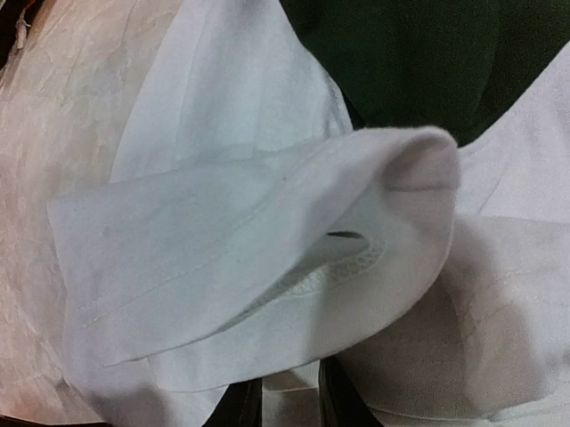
The z-distance from the camera to the surface at (126,236) is 91 mm.
Between the surface at (293,85) and the surface at (443,251), the one lying at greater depth is the surface at (293,85).
The distance separating the surface at (443,251) and the surface at (138,14) is roughly 200 mm.
In the real scene, the surface at (378,31) and the surface at (211,53) are separated by 68 mm, point to point.
The camera sees the surface at (378,31) at a depth of 87 mm.
